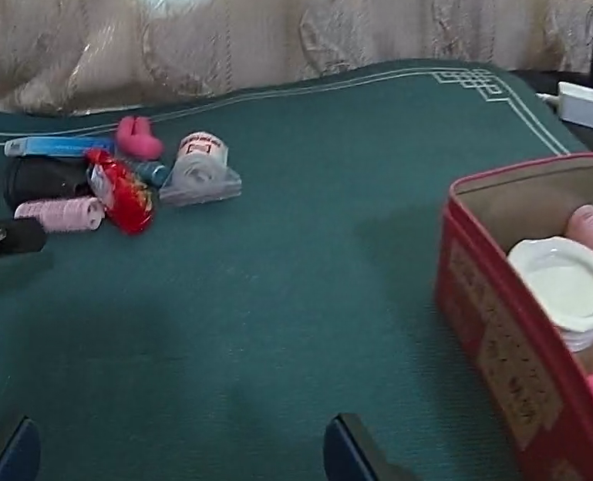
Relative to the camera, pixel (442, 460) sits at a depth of 16.6 cm.
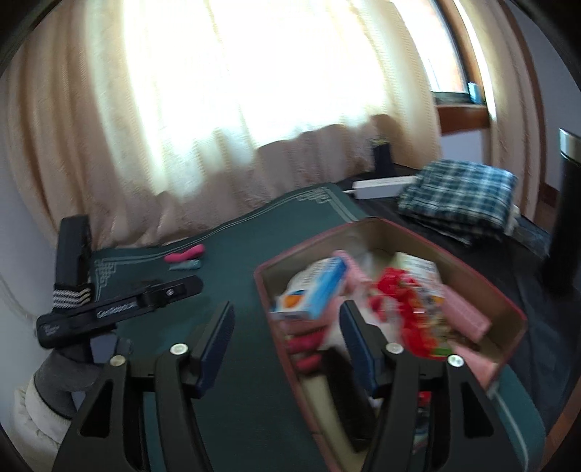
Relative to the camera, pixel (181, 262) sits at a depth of 46.3 cm.
